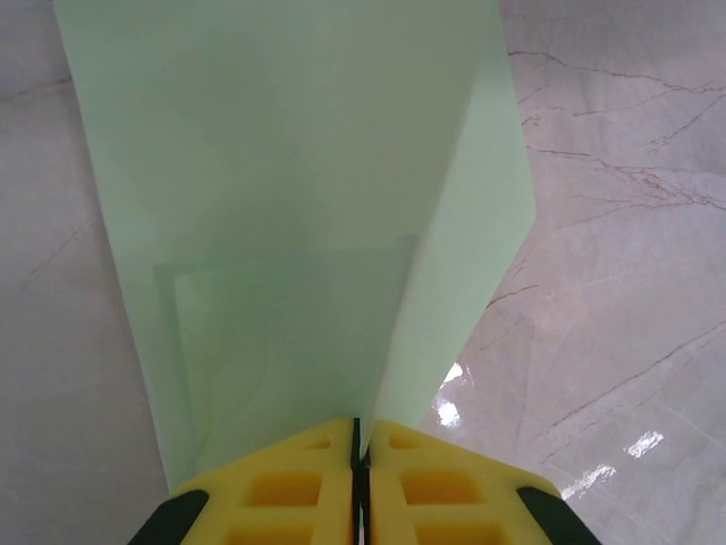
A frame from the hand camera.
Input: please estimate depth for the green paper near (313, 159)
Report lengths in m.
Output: 0.092m
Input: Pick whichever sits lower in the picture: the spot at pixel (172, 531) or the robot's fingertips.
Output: the spot at pixel (172, 531)
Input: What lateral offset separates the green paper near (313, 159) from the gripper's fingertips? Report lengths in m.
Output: 0.010m left
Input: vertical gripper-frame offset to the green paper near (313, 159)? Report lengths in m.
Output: 0.053m up
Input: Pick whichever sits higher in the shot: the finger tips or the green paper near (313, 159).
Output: the green paper near (313, 159)
